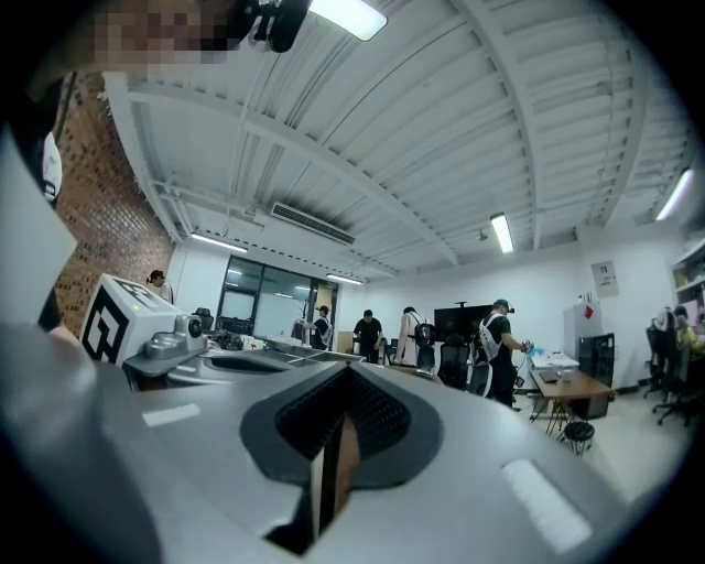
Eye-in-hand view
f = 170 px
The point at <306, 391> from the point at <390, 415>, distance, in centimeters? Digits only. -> 4.2
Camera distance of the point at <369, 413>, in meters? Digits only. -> 0.080
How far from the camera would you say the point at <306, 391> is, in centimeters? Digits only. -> 6.6
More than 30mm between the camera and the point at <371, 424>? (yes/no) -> yes
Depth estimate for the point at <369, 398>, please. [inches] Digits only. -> 3.2
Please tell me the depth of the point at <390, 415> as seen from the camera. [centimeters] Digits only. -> 6.5
